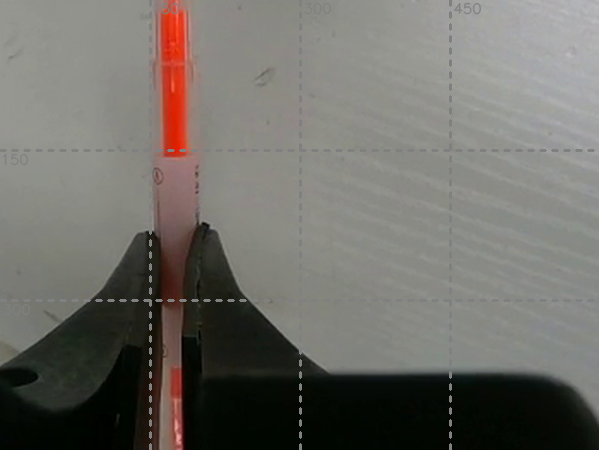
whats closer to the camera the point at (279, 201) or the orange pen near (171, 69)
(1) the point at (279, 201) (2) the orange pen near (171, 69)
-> 2
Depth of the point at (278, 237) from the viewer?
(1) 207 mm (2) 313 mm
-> 1
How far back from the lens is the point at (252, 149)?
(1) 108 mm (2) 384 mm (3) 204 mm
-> 3
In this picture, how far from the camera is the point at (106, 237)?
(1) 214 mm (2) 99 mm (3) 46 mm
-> 1
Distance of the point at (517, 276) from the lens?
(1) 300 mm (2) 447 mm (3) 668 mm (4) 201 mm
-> 4
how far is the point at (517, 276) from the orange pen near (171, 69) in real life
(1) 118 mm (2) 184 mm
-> 1
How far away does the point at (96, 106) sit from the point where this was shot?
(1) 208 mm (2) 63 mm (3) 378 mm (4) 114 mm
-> 1
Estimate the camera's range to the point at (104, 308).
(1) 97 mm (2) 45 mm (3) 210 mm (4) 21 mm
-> 1
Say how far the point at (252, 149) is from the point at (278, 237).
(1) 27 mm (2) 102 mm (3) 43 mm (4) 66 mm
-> 1
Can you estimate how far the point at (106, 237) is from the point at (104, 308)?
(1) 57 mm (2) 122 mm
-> 2
